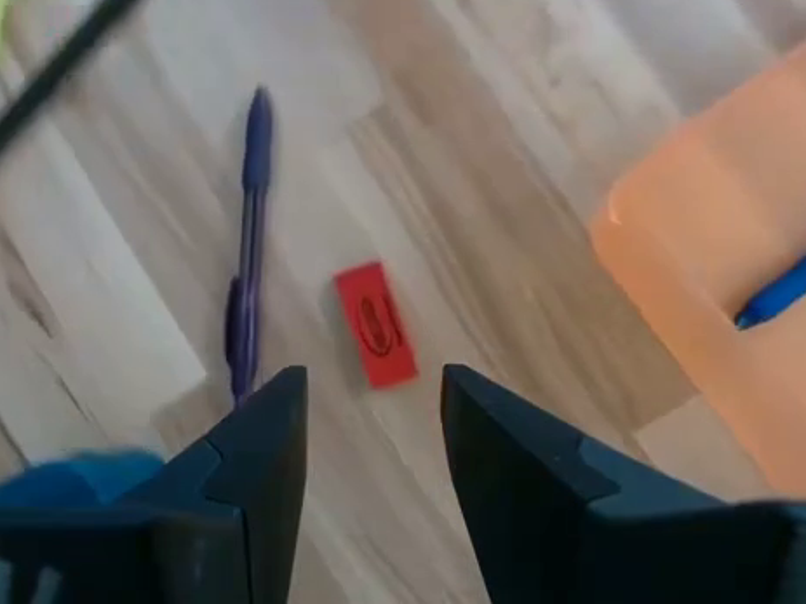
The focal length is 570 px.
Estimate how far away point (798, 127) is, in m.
0.225
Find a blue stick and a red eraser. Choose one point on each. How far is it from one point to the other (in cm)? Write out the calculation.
Blue stick: pixel (805, 282), depth ≈ 21.3 cm
Red eraser: pixel (375, 326), depth ≈ 23.0 cm
Offset in the image plane ≈ 16.3 cm
Depth offset = 23.0 - 21.3 = 1.7 cm
Distance = √(offset in the image plane² + depth offset²) = √(16.3² + 1.7²) = 16.4 cm
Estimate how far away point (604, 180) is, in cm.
23.1
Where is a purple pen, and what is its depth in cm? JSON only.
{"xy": [248, 239], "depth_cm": 23.8}
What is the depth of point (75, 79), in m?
0.252
